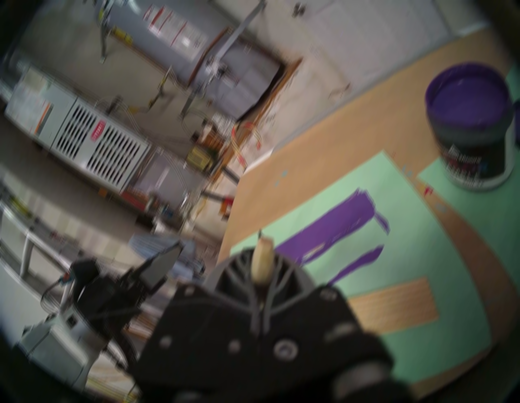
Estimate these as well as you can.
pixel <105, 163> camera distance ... 105.9 centimeters.
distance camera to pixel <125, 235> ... 128.6 centimeters.
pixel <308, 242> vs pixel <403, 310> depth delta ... 10.6 centimeters.
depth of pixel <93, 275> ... 24.3 centimeters.
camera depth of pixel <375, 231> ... 18.1 centimeters.
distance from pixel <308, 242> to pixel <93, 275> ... 30.1 centimeters.
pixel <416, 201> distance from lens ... 16.5 centimeters.
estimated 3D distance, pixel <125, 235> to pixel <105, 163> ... 51.4 centimeters.
